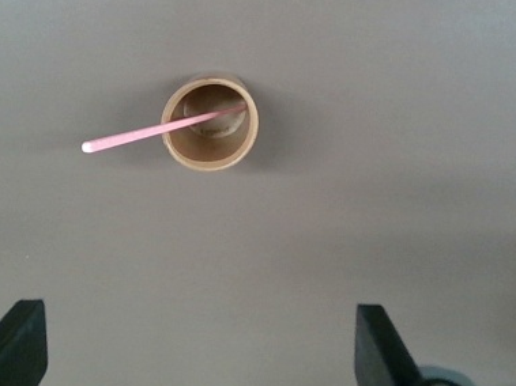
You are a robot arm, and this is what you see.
Operator: A curtain drawn across the picture starting from the right side would cover which first, the tan cup at 204,150 or the pink chopstick at 110,142?
Robot: the tan cup
Operator: Two claims: the pink chopstick at 110,142 is to the left of the tan cup at 204,150, or the pink chopstick at 110,142 is to the right of the tan cup at 204,150, from the camera's view. Which direction appears in the false claim: right or left?
Robot: right
